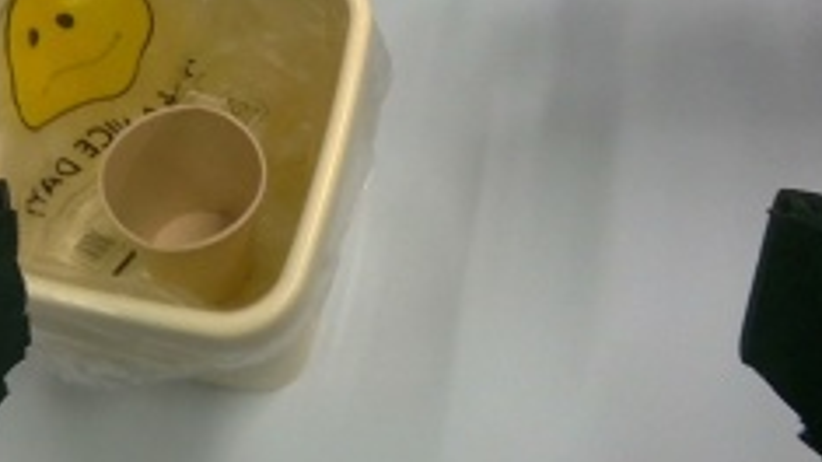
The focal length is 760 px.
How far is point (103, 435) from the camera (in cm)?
37.3
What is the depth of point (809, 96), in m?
0.431
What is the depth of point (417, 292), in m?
0.394
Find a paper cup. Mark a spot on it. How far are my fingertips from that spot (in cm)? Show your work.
Where the fingertips would meet: at (380, 232), depth ≈ 11.2 cm
Paper cup: at (183, 162), depth ≈ 37.2 cm
Forward = object depth - fingertip depth = 37.2 - 11.2 = 26.0 cm
Right of the fingertips ≈ -7.1 cm
Down from the fingertips ≈ -1.9 cm
Distance = √(forward² + right² + down²) = √(26.0² + (-7.1)² + (-1.9)²) = 27.0 cm
